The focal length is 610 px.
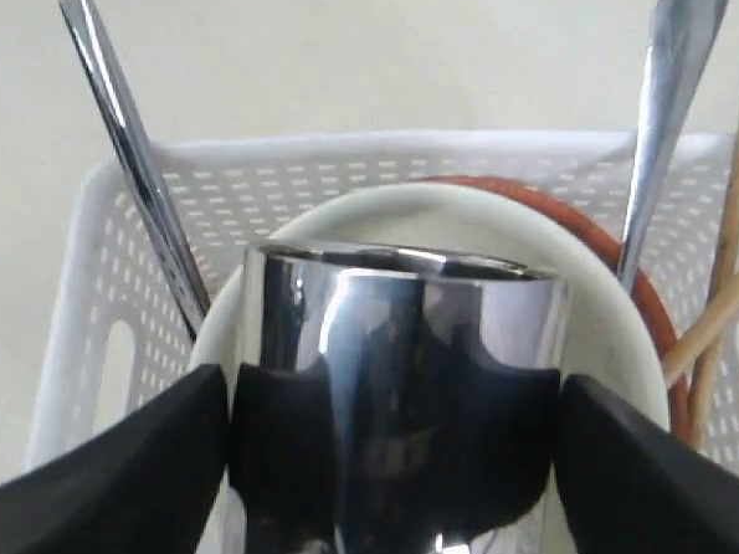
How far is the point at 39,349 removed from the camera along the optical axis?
0.26 meters

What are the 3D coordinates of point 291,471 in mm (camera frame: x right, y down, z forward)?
(-13, 32, 101)

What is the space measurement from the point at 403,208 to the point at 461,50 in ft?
0.58

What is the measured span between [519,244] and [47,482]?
0.12 m

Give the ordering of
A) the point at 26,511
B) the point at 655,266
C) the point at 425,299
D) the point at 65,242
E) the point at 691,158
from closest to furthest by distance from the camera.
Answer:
the point at 26,511, the point at 425,299, the point at 691,158, the point at 655,266, the point at 65,242

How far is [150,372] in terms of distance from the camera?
216 mm

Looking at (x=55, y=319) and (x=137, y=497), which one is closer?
(x=137, y=497)

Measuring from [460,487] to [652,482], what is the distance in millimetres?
29

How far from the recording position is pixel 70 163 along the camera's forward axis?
29.3cm

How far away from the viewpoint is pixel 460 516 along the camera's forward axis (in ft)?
0.33

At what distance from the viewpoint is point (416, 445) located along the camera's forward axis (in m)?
0.10

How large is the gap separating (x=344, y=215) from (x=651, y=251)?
5.35 inches

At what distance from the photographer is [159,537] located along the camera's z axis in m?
0.09

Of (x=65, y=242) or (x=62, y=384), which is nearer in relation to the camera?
(x=62, y=384)

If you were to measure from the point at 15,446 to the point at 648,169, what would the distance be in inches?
9.92

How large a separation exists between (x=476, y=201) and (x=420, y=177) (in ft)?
0.14

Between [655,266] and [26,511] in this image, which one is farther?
[655,266]

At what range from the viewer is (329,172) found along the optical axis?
0.638 feet

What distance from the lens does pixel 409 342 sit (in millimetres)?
95

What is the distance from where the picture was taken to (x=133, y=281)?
0.667 ft

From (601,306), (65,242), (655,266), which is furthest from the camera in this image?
(65,242)

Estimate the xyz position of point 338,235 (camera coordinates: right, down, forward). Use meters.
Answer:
(-0.008, -0.011, 0.163)

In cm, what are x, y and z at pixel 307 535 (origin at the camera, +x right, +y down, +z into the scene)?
(-1.0, 4.1, 10.0)
